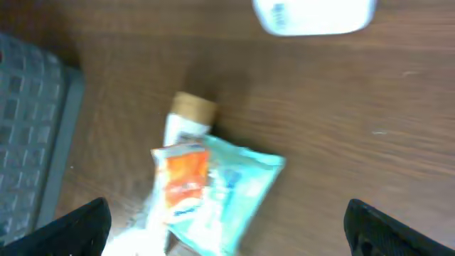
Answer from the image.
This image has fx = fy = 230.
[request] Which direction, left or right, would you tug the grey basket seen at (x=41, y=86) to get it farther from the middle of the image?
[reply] left
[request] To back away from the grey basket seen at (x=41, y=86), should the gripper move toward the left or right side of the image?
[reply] right
